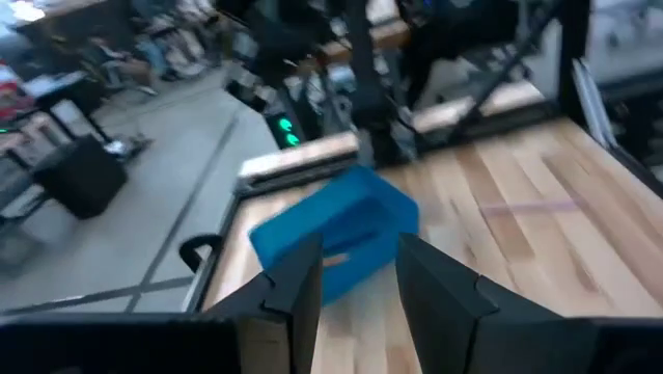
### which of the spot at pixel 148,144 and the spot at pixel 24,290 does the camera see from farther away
the spot at pixel 148,144

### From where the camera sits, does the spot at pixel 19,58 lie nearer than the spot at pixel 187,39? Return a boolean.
true

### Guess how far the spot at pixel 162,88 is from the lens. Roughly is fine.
5.5 m

